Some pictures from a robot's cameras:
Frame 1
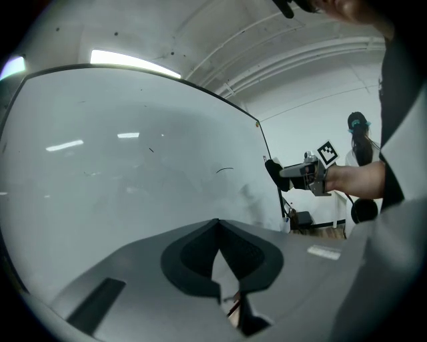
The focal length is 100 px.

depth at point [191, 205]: 22 cm.
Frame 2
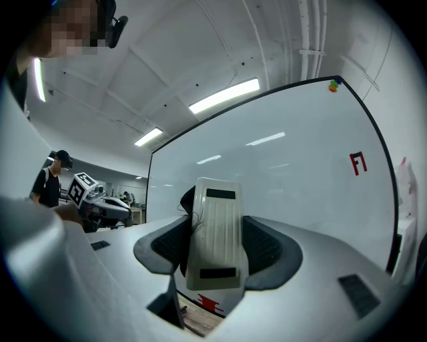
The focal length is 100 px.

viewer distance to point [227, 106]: 258 cm.
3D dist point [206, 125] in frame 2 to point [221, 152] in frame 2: 18 cm.
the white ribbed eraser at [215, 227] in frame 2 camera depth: 9 cm.
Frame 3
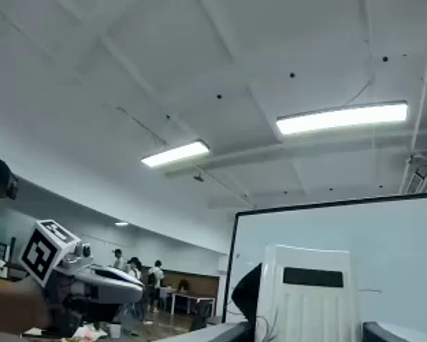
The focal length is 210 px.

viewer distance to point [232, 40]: 245 cm.
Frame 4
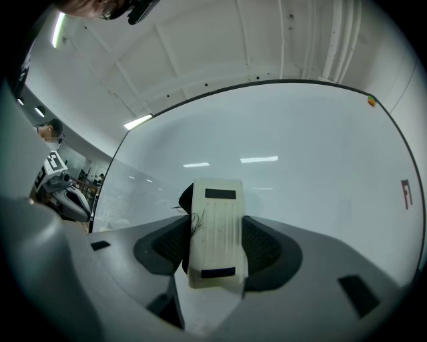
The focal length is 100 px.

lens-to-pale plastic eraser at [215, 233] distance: 8 cm.
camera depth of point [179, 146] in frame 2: 55 cm.
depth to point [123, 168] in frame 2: 350 cm.
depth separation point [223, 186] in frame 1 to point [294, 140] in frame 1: 113 cm.
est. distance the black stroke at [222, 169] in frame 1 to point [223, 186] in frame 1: 6 cm.
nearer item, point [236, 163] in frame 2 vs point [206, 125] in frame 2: Point [236, 163] in frame 2.
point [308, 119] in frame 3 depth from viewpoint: 188 cm.
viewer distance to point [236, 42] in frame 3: 246 cm.
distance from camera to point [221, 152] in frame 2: 38 cm.
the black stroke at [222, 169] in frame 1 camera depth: 32 cm.
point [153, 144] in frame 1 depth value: 19 cm.
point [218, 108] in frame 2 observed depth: 269 cm.
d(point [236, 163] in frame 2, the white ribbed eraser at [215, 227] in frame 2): 26 cm.
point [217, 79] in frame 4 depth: 181 cm.
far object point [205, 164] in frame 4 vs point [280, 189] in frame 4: Point [205, 164] in frame 4.
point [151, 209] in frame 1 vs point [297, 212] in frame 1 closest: Point [151, 209] in frame 1.
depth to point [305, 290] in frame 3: 8 cm.
